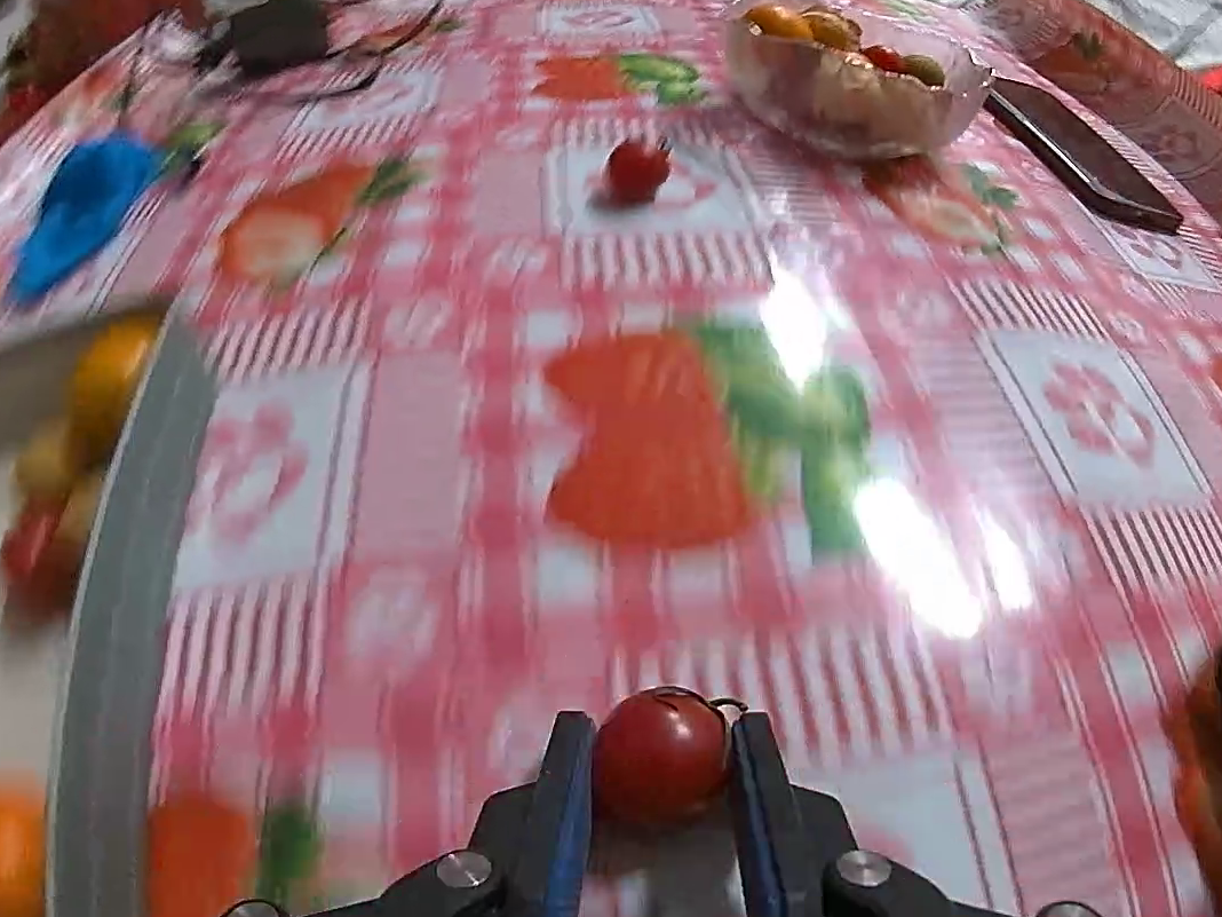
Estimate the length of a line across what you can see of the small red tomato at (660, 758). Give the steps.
Physical size ≈ 2.2 cm
Endpoints: (660, 687), (660, 822)
Size in the image = 822 − 687 = 135 px
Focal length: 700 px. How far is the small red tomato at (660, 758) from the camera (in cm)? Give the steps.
Distance = focal length × physical size / size in the image = 700 × 2.2 / 135 = 11.4 cm
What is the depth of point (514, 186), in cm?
22.4
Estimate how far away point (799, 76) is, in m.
0.225
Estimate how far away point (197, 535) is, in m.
0.145
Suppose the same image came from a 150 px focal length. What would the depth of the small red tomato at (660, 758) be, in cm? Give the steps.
Distance = focal length × physical size / size in the image = 150 × 2.2 / 135 = 2.4 cm
